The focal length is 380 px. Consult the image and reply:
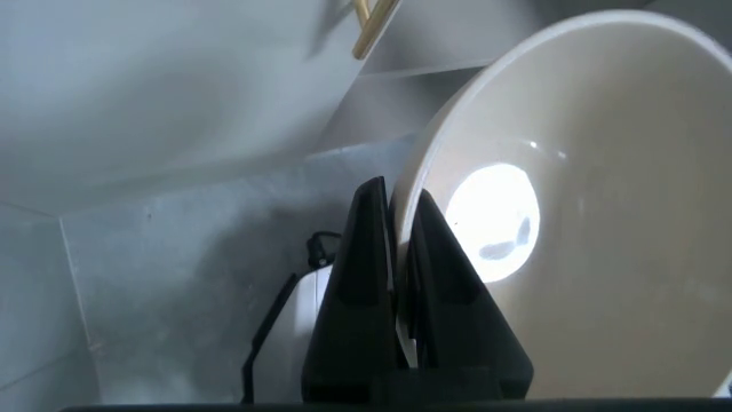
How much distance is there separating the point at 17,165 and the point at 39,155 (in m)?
0.03

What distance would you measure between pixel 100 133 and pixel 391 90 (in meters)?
0.51

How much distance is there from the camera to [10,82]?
205 mm

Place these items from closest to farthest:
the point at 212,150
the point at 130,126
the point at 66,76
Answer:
the point at 66,76
the point at 130,126
the point at 212,150

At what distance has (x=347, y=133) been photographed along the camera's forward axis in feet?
2.21

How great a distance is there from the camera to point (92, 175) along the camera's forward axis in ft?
1.35

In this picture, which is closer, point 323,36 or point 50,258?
point 323,36

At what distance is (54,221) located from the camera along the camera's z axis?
0.62 m

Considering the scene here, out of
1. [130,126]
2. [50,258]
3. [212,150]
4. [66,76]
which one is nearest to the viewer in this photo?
[66,76]

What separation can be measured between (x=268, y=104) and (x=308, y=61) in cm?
8.0

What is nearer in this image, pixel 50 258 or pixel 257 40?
pixel 257 40

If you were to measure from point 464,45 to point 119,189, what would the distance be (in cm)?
48.8

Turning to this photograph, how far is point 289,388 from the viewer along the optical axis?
518mm

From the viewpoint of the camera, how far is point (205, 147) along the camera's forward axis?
42.2cm

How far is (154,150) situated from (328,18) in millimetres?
253

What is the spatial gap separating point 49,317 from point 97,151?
0.37 metres

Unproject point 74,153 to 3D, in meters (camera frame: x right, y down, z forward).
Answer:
(-0.265, -0.052, 0.335)

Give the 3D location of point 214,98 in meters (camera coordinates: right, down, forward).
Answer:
(-0.125, -0.092, 0.306)

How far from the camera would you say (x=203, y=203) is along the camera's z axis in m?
0.72

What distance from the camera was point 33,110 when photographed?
24.0cm

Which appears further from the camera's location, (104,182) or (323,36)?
(104,182)

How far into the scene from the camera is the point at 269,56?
0.27 m

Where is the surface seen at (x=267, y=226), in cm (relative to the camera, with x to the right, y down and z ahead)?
(-20.3, 3.1, 76.5)
